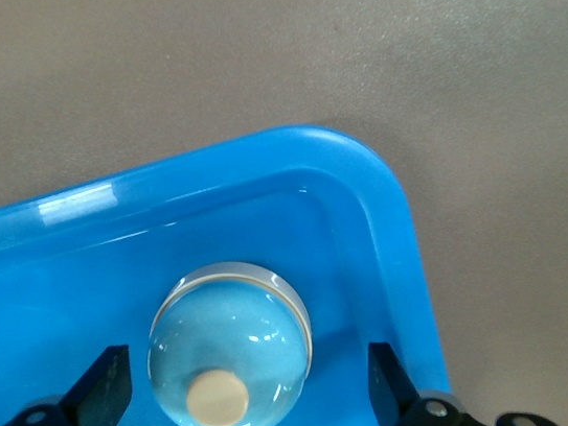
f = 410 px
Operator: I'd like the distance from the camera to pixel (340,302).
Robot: around 6.4 inches
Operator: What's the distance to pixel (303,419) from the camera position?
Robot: around 6.8 inches
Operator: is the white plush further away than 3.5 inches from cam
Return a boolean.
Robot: not visible
